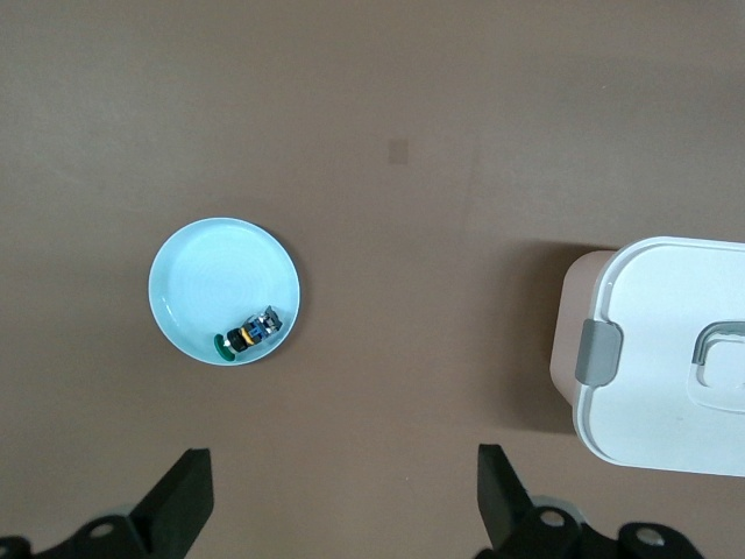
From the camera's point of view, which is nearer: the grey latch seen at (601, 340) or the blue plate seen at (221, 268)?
The nearer one is the grey latch.
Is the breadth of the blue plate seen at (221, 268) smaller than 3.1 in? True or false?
false
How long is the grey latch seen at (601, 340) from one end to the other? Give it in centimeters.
close to 6.4 cm
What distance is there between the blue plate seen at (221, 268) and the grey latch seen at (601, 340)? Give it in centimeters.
Best guess: 43.8 cm.
